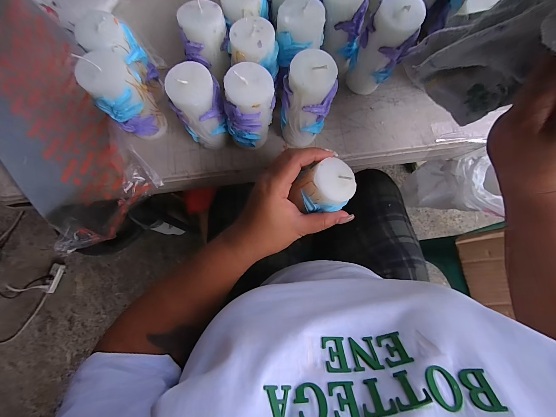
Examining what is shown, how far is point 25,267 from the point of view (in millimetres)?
1071

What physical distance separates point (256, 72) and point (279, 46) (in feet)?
0.195

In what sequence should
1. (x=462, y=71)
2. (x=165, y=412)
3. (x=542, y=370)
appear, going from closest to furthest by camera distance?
(x=165, y=412) → (x=542, y=370) → (x=462, y=71)

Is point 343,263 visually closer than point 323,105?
No

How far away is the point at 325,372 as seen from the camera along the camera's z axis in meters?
0.166

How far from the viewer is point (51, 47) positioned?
0.363 m

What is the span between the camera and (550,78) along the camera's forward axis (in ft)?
0.519

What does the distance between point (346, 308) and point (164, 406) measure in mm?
135

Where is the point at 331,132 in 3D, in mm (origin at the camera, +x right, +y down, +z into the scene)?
(74, -104, 348)

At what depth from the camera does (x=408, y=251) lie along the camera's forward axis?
44.3 centimetres

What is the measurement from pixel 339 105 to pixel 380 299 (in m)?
0.266

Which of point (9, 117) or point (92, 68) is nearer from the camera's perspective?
point (92, 68)

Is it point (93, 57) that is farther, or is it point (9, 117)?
point (9, 117)

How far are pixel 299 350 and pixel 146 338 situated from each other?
17.5cm

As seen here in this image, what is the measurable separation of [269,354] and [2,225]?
59.06 inches

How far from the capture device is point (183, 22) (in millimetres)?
257

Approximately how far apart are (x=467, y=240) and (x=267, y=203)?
0.417 metres

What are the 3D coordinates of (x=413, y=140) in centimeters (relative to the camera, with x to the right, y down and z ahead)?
(18.4, -9.2, 34.5)

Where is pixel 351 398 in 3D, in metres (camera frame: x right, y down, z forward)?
(0.044, 0.115, 0.154)

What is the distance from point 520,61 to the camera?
0.177 m

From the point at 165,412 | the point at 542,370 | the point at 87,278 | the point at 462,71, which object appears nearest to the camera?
the point at 165,412

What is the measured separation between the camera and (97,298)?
1.045 m

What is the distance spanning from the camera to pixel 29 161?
33.8cm
